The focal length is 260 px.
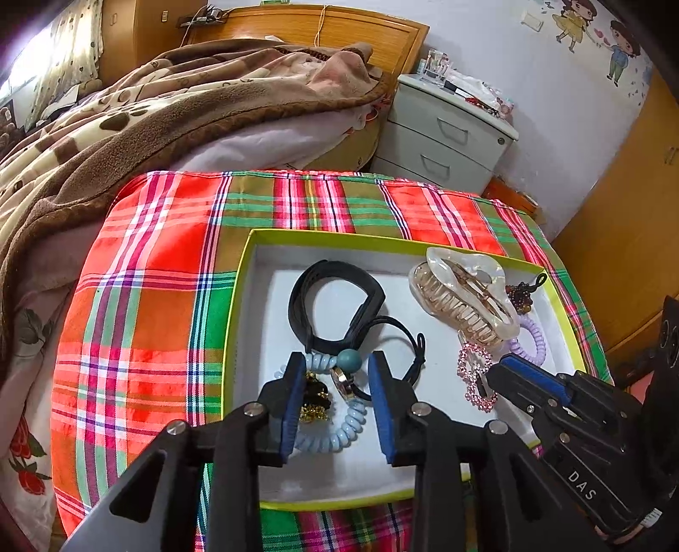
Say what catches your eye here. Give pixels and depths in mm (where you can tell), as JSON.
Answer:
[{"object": "thin black elastic tie", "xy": [403, 345]}, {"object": "tray", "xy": [242, 297], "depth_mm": 140}, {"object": "light blue coil hair tie", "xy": [339, 434]}, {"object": "black wristband", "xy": [334, 297], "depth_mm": 174}, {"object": "teal bead", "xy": [349, 360], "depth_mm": 128}]

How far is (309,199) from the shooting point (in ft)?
0.74

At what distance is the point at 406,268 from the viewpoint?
19.0 cm

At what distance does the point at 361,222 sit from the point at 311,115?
35.1 cm

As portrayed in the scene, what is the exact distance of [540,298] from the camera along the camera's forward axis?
21.2 cm

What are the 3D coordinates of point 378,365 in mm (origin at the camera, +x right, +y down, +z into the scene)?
(17, 30, 103)

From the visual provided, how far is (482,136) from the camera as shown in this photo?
23.53 inches

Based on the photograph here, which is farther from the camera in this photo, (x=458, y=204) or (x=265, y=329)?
(x=458, y=204)

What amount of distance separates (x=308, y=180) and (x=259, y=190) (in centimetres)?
5.4

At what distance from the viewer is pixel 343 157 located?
2.121ft

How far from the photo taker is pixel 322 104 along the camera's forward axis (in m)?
0.41

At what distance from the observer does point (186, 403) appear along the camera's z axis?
0.12 metres

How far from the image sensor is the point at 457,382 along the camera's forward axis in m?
0.16

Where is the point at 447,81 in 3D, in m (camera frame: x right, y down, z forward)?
(0.397, -0.747, 0.636)

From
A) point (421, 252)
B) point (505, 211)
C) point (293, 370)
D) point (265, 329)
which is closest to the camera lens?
point (293, 370)

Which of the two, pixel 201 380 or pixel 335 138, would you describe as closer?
pixel 201 380

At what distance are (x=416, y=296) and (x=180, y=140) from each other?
0.37 m

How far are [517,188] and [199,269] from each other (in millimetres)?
1205
